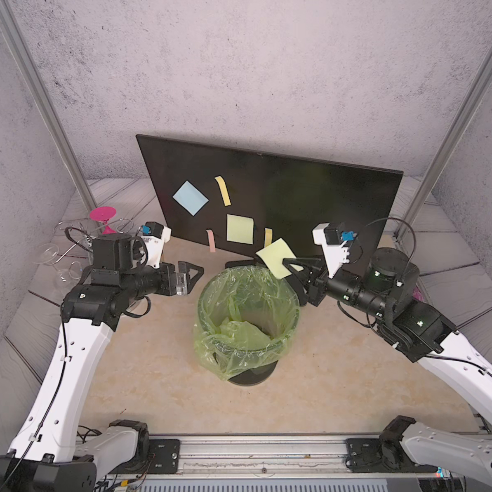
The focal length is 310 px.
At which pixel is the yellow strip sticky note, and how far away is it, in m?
(226, 198), 0.772 m
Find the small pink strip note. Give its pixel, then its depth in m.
(212, 243), 0.932 m
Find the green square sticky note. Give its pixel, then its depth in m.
(240, 229), 0.829 m
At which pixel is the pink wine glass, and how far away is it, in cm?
(104, 213), 91.0 cm
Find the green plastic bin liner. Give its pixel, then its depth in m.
(248, 314), 0.883 m
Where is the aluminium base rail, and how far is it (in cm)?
(173, 457), 74.0 cm
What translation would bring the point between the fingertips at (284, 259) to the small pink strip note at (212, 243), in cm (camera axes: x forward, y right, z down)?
30.7, -16.9, -4.7
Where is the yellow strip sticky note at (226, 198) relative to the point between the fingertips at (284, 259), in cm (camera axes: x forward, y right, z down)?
14.8, -12.1, -14.9
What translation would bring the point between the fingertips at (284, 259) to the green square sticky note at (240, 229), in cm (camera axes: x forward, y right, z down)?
20.4, -8.7, -8.0
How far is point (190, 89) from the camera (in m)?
0.865
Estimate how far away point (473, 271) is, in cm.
89.8
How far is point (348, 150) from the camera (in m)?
1.001
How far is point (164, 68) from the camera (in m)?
0.826
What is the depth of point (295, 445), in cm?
76.8
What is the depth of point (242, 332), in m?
0.700
